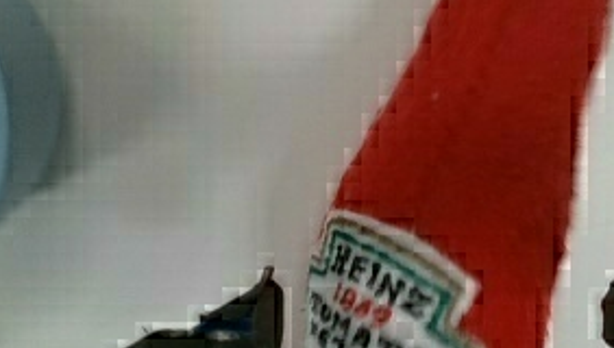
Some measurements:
- How far is the point at (406, 98) from where the picture was taken? Reply in plain English.
- The z-distance from the camera to the point at (406, 98) is 0.200 m.
- What's the range from the camera to the point at (92, 88)? Reply in plain English.
- The point at (92, 88) is at a depth of 0.218 m.
- From the camera's point of view, is the point at (414, 183) more than 0.3 m away?
- no
